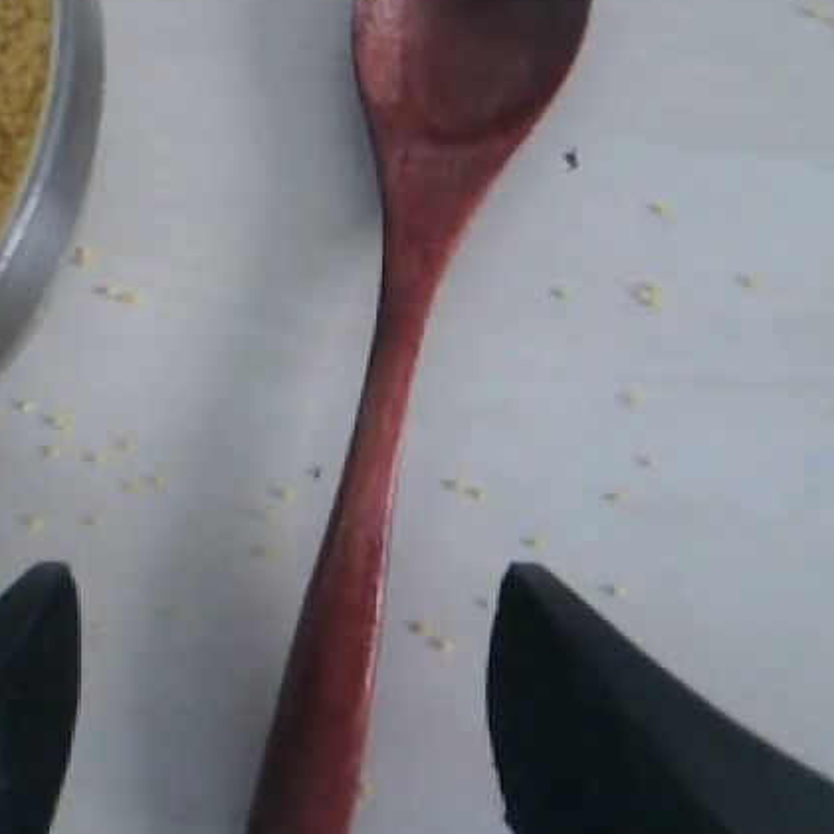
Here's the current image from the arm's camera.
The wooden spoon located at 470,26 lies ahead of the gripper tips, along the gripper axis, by 8.2 centimeters.
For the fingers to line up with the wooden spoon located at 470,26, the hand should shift 3.3 centimeters right.
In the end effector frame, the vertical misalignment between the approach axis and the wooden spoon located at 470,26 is 6.9 centimeters up.
